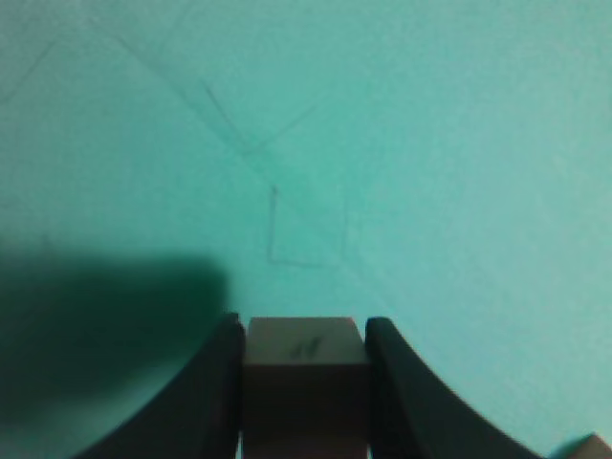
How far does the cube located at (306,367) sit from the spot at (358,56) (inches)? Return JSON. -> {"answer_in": 4.7}
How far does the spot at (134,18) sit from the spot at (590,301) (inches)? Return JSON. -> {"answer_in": 8.2}
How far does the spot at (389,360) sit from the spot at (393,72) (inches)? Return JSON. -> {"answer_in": 4.7}
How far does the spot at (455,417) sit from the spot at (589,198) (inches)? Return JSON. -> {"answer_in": 5.9}
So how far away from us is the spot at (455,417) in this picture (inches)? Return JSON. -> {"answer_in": 3.0}
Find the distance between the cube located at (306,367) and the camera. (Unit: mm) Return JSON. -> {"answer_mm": 100}
